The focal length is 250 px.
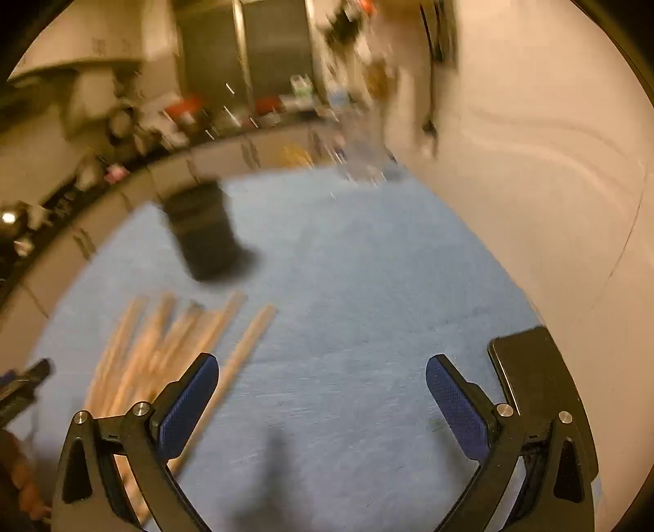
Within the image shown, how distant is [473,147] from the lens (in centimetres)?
40.3

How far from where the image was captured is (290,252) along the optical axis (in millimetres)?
307

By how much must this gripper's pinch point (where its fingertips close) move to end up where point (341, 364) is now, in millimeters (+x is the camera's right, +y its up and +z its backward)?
(14, -27, -57)

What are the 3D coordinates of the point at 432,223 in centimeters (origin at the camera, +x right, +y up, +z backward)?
(16.1, 8.7, -33.6)

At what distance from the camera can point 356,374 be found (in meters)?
0.179

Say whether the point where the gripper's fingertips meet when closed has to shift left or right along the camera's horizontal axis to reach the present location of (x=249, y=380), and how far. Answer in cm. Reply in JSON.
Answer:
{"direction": "left", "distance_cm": 5.8}

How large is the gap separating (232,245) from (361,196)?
0.243 metres

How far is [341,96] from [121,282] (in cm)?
177.4

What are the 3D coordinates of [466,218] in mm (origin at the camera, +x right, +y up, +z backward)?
(335, 148, -500)

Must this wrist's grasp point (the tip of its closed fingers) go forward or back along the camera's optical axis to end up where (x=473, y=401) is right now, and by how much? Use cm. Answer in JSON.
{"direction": "back", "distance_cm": 6.2}

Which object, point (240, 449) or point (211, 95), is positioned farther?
point (211, 95)

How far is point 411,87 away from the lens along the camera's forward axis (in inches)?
22.77

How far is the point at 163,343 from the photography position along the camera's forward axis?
0.205 m

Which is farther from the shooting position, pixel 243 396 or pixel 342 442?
pixel 243 396

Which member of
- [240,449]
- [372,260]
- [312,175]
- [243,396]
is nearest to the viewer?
[240,449]

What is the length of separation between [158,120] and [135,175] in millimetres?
782

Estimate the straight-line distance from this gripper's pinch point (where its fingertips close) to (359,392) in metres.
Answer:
0.062

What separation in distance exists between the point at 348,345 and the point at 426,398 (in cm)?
7.7

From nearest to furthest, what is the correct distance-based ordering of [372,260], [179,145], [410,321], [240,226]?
[410,321] < [372,260] < [240,226] < [179,145]

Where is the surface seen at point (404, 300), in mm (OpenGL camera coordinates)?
(78, -17, -231)

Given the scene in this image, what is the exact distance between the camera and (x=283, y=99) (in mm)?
1587

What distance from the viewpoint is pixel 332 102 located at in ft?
4.754

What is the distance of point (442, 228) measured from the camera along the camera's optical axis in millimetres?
324

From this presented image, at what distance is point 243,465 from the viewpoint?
129 millimetres

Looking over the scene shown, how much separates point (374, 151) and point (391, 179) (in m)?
0.074

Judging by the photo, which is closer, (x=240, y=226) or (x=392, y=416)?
(x=392, y=416)

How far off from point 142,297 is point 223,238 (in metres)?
0.140
